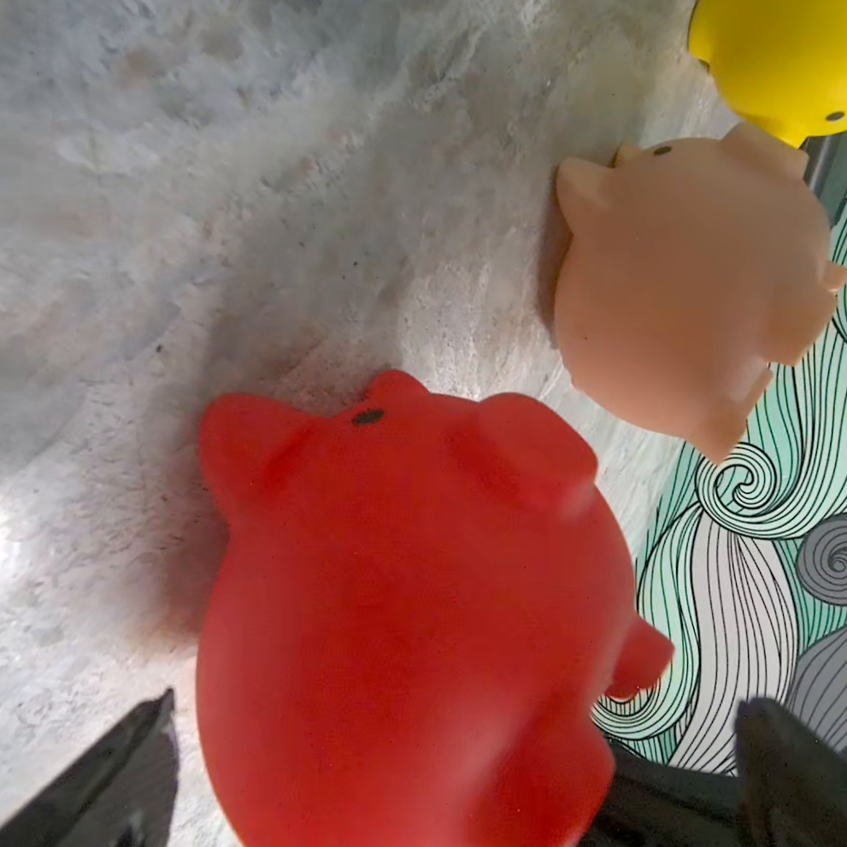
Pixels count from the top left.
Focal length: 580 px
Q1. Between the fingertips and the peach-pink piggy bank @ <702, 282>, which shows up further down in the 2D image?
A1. the fingertips

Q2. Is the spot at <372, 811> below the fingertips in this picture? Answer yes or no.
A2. yes

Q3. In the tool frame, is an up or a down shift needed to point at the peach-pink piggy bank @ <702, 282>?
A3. up

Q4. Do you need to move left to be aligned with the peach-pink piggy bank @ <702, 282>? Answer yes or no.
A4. no

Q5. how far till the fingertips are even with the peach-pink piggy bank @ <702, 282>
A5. 14.1cm

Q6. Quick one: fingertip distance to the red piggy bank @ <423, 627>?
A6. 1.7cm

